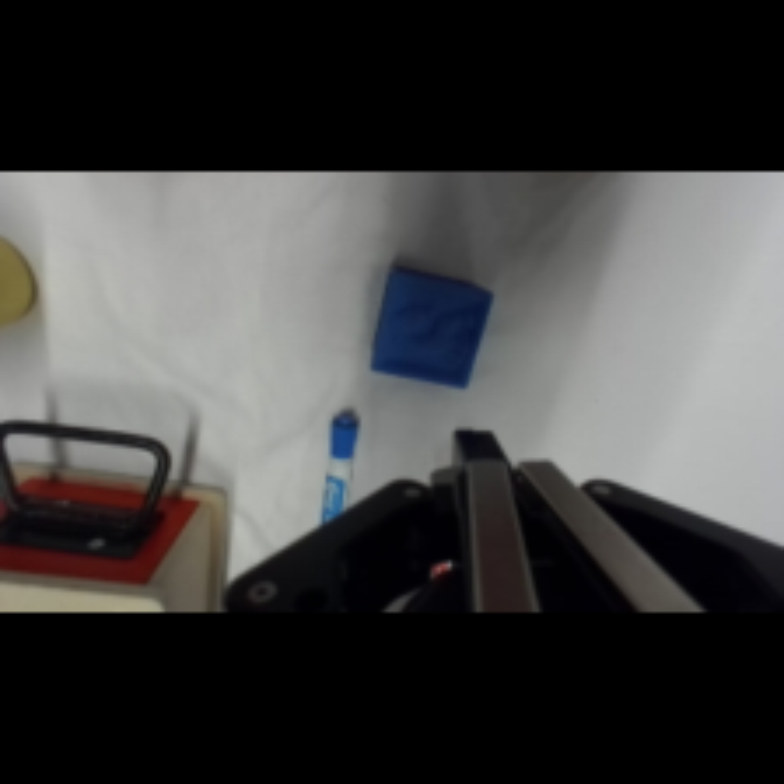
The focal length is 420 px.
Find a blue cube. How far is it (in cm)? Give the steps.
Pixel: (432, 327)
Endpoints: (417, 381), (443, 279)
Span in the image = √((443 − 417)² + (381 − 279)²) = 105 px
Actual span ≈ 5.4 cm
Depth = focal length × actual span ÷ span in the image = 420 × 5.4 ÷ 105 = 21.6 cm
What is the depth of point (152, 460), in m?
0.297
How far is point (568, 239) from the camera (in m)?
0.257
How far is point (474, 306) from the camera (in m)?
0.223
